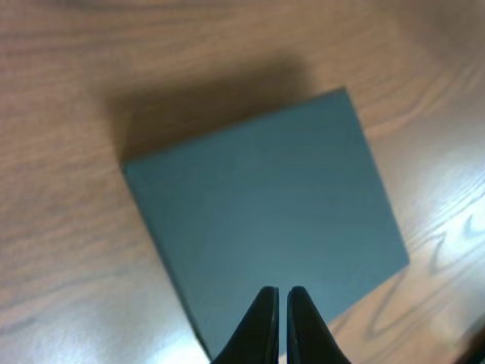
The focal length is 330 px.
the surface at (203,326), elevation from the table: 8.9 centimeters.
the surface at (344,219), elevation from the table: 9.1 centimeters.
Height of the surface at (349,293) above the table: 9.3 centimeters.
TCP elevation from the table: 24.5 centimeters.
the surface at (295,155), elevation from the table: 8.9 centimeters.
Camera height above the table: 33.0 centimeters.
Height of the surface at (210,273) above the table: 8.9 centimeters.
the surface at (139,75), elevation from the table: 0.0 centimeters.
